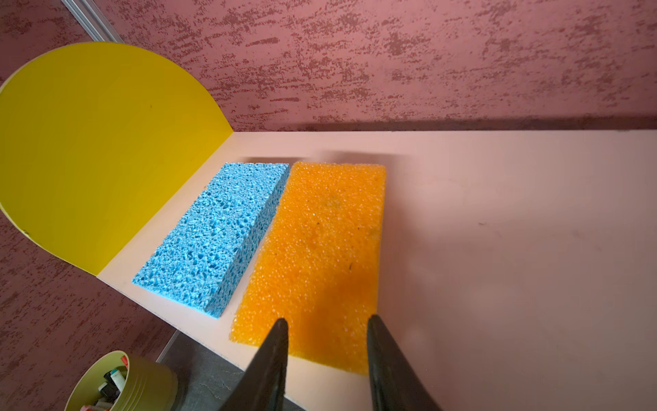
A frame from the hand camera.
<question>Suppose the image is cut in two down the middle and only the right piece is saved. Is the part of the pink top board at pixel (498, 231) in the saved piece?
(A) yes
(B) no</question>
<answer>A</answer>
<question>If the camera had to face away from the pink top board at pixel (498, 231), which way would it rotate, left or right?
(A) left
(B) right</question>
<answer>A</answer>
